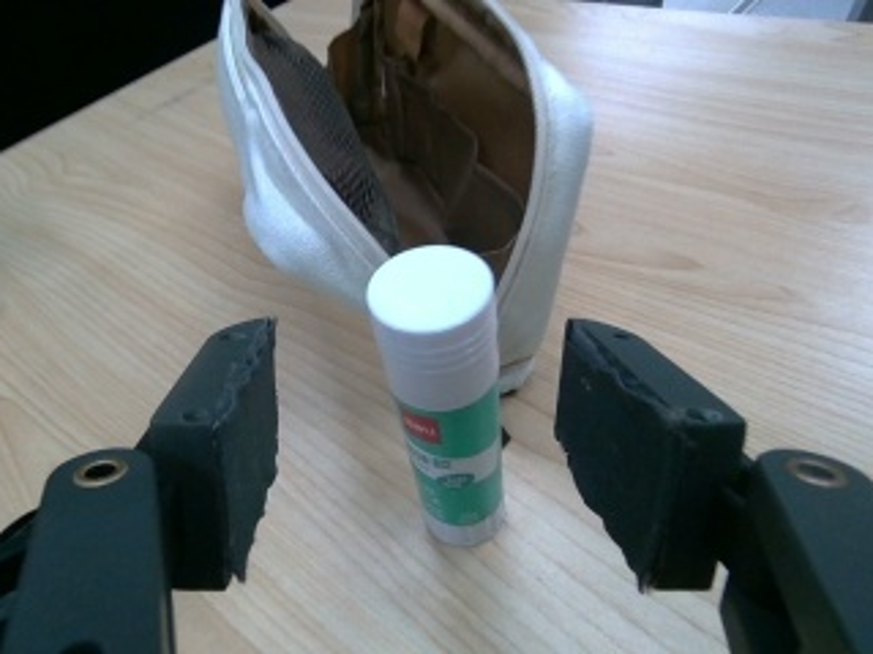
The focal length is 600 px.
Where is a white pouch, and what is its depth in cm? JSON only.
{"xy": [413, 145], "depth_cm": 30.2}
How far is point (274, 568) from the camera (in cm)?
18.5
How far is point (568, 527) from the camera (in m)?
0.176
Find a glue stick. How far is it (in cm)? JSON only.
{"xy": [432, 287], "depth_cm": 11.7}
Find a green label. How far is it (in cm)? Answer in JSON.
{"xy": [454, 437], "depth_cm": 13.5}
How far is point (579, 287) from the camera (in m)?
0.243
